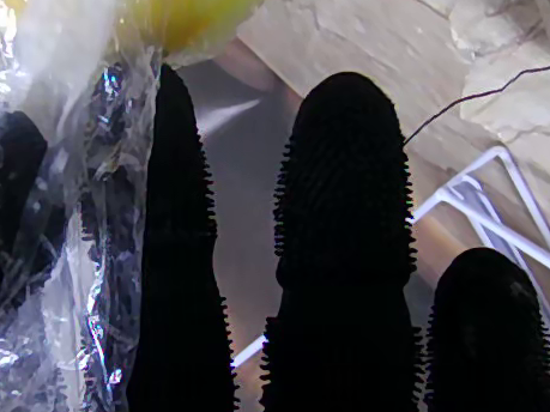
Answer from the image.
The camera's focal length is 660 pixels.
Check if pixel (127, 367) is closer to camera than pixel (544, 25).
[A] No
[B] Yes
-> B
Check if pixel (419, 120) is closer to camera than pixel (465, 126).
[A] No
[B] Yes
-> A
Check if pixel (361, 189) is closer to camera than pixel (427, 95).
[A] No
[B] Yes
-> B
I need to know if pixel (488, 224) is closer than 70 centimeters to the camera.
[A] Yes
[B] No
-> A
